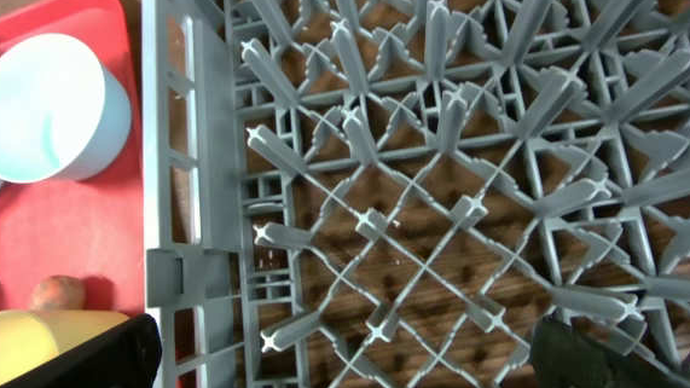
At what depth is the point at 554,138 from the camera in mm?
260

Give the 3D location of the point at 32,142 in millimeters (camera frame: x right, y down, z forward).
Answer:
(-263, -44, 327)

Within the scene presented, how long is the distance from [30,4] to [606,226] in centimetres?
53.5

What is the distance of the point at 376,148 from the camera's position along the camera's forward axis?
260mm

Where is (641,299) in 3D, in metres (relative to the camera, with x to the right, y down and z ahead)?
(0.176, 0.062, 0.231)

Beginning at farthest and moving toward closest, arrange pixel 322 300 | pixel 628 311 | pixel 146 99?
1. pixel 322 300
2. pixel 146 99
3. pixel 628 311

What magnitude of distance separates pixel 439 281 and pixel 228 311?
14.0cm

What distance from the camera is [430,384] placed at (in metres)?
0.252

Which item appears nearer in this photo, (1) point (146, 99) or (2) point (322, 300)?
(1) point (146, 99)

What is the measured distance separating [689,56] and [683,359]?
0.571ft

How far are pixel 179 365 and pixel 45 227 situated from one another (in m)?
0.223

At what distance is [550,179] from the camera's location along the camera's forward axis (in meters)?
0.256

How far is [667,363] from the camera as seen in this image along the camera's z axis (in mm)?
227

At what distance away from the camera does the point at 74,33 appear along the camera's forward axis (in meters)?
0.363

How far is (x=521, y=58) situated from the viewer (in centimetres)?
25.8

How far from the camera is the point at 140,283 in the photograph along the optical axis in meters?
0.307

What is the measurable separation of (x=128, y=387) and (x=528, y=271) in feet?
0.753

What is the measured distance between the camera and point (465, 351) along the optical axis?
0.253 meters

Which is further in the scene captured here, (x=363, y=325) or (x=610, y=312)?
(x=363, y=325)

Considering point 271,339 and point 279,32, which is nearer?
point 271,339

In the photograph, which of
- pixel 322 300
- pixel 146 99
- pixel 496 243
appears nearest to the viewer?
pixel 146 99

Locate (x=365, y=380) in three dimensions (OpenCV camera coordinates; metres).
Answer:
(0.014, 0.123, 0.259)

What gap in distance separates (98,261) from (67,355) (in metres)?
0.291
